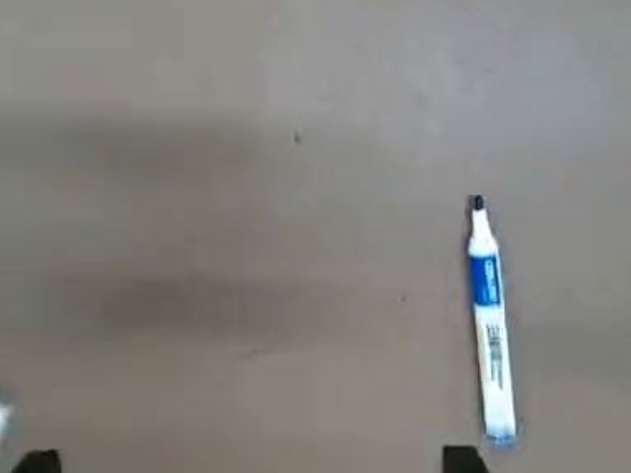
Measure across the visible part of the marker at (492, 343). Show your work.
Real size ≈ 14.1 cm
Edge pixels: (478, 195), (502, 445)
Size in pixels = √((502 - 478)² + (445 - 195)²) = 251 px
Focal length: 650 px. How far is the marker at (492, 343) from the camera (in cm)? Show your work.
Depth = focal length · real size / size in pixels = 650 · 14.1 / 251 = 36.5 cm
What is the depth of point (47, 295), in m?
0.350
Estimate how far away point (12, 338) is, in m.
0.354
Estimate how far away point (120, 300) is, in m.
0.350
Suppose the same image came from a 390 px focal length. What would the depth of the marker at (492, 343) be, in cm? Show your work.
Depth = focal length · real size / size in pixels = 390 · 14.1 / 251 = 21.9 cm
